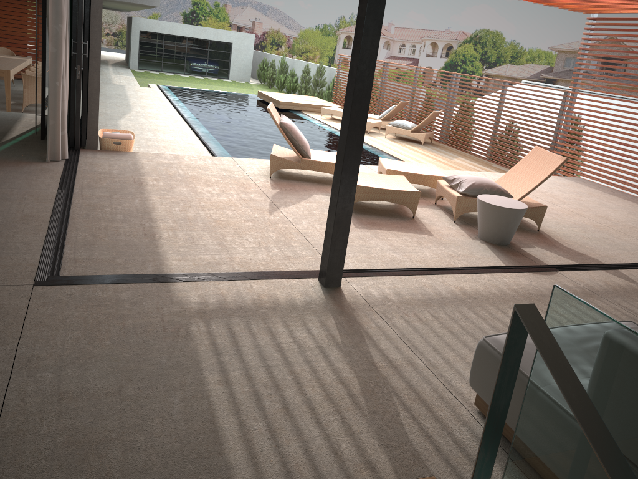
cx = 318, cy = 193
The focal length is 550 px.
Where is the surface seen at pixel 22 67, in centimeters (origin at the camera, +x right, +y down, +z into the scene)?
(-582, -247, 1079)

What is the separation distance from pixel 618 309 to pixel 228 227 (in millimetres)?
3112

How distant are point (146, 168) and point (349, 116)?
3.54 meters

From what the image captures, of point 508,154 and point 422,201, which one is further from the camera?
point 508,154

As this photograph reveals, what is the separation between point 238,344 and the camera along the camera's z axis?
9.57ft

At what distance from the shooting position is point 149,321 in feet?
9.89

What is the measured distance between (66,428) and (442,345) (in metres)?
2.01

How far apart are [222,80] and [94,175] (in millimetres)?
26504

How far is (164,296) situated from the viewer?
3318 millimetres

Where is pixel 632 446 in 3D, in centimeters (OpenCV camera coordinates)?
(79, 64, 139)

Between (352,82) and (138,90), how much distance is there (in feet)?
44.3

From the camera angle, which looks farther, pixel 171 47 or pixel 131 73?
pixel 171 47

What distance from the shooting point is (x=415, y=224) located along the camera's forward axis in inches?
219

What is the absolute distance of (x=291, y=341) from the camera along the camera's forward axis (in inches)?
119

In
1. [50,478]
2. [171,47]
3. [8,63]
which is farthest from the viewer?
[171,47]

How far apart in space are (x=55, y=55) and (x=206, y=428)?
15.5 ft

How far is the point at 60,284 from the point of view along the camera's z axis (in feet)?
10.8

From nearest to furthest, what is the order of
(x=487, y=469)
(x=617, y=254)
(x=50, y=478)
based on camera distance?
1. (x=487, y=469)
2. (x=50, y=478)
3. (x=617, y=254)

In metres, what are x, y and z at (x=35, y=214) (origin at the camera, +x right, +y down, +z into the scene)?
(-2.23, 0.17, 4.33)

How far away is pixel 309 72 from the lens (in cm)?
2541

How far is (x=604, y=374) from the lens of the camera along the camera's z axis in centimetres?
148

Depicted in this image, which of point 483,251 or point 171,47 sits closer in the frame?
point 483,251

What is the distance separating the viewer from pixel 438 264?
4.54 m
